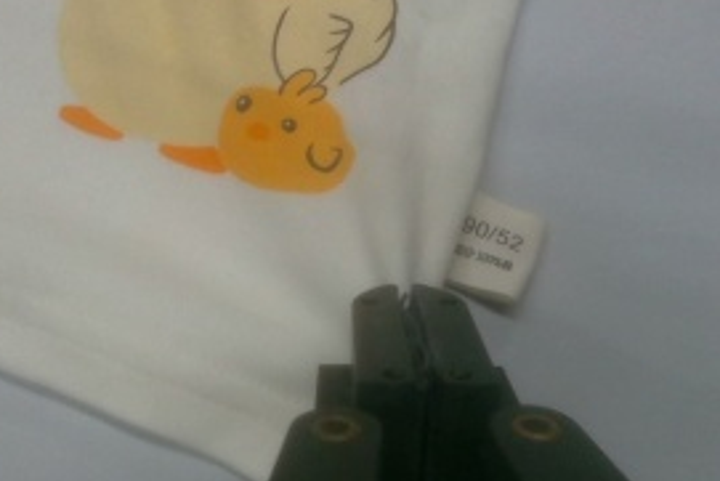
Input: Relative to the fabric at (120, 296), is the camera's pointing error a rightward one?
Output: yes
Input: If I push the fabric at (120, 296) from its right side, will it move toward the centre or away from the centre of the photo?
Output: away from the centre
